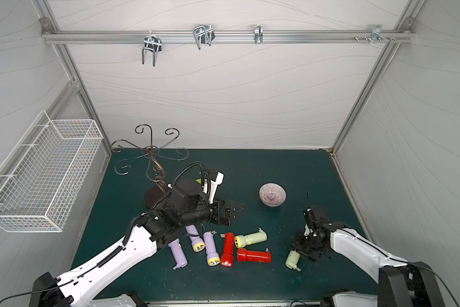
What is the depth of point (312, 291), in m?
0.803
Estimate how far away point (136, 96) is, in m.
1.029
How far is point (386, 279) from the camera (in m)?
0.436
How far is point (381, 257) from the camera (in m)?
0.494
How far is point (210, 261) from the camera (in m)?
0.841
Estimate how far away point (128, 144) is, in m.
0.800
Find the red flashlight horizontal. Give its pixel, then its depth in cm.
(251, 256), 85.0 cm
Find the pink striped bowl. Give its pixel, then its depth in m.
(273, 194), 1.046 m
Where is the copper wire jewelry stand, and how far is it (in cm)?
(155, 198), 101.9 cm
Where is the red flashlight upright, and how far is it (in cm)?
(227, 258), 85.7 cm
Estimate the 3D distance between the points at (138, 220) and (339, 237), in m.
0.498
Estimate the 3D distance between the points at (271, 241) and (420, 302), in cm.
49.6
